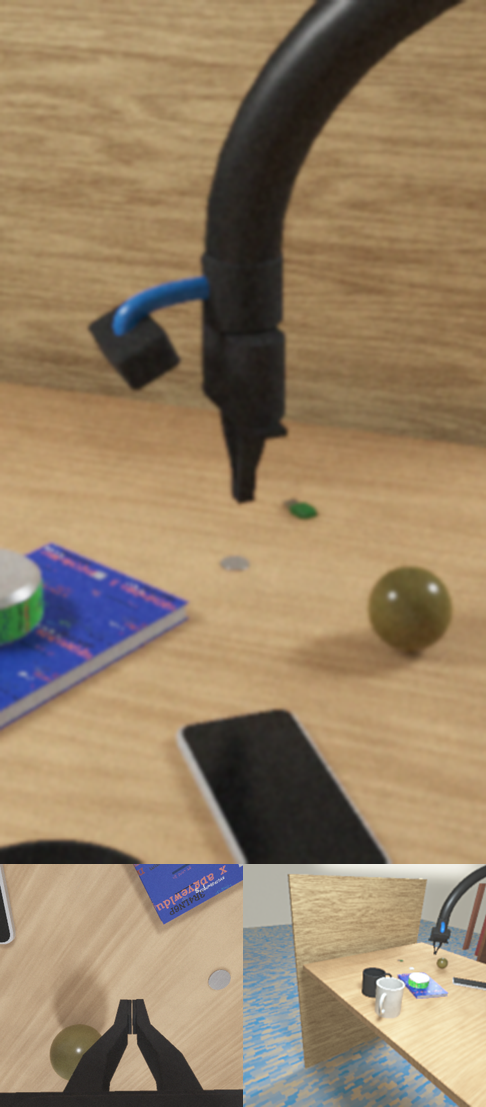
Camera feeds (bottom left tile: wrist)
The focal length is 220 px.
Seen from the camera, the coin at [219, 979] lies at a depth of 8.8in.
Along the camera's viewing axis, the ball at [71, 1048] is 8.2in out.
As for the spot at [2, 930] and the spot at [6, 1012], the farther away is the spot at [6, 1012].
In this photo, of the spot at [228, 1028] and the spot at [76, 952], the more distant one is the spot at [228, 1028].
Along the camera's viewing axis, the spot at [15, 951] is 8.4in out.
